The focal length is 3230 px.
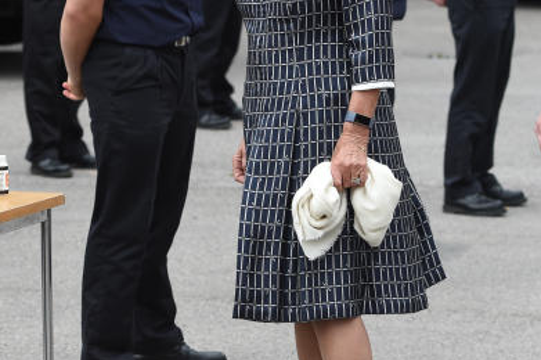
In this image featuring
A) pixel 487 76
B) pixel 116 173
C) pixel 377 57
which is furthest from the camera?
pixel 487 76

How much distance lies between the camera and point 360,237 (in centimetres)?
820

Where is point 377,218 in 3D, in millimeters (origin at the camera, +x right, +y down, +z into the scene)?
(265, 95, 8043)

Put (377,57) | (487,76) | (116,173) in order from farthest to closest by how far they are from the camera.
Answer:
1. (487,76)
2. (116,173)
3. (377,57)

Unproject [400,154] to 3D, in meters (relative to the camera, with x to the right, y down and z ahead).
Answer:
(0.34, -0.07, 8.41)

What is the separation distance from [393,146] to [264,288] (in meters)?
0.51

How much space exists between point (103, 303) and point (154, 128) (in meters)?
0.59

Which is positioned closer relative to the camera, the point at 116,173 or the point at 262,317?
the point at 262,317

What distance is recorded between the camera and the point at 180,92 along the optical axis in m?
10.6

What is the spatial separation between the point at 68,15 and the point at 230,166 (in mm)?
8062

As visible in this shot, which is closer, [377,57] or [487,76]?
[377,57]

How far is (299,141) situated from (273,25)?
1.08 ft

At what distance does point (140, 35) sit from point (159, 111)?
26 cm

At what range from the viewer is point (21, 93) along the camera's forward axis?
23711 mm

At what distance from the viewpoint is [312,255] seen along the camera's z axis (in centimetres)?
807

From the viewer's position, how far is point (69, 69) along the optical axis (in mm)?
10511

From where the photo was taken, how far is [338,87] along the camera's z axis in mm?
8275

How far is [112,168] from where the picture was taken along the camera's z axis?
10.3 metres

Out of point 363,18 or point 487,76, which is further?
point 487,76

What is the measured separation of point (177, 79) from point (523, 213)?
5571 millimetres

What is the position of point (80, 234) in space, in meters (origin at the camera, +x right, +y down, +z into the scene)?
(-0.88, 0.25, 15.02)

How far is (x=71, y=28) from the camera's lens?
33.8 feet

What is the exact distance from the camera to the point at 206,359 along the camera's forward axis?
10866 millimetres
